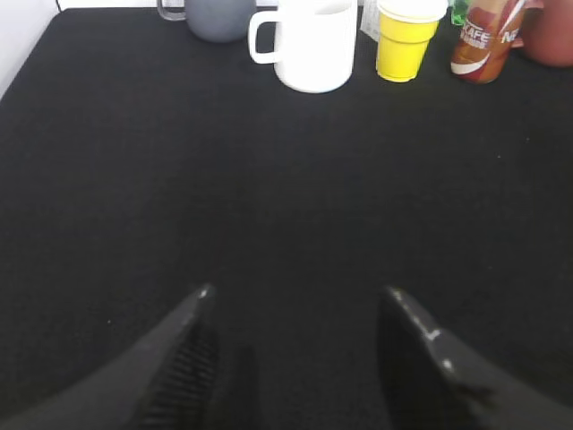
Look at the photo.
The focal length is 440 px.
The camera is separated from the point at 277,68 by 18.9 in.
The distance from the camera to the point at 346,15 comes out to 17.0 in.
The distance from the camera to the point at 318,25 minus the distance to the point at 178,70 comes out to -2.9 in.
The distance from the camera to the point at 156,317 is 11.6 in.
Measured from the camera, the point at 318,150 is 16.2 in away.
